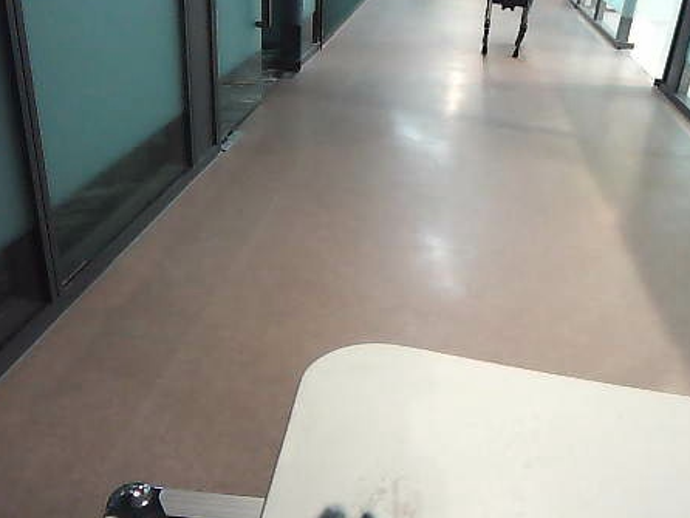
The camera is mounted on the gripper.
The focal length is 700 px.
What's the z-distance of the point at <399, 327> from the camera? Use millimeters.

Seen from the camera, the point at <399, 327> lies at a depth of 1823 mm.

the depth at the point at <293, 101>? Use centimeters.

The estimated depth of the point at <293, 101> from the camera is 362.5 cm.

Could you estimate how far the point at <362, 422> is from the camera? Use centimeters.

The depth of the point at <362, 422> is 37.0 cm.

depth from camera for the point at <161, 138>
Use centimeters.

Measured from the camera, the point at <161, 138> is 231.9 cm away.

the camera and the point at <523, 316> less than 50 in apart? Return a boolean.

False

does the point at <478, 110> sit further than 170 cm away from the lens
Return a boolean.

True

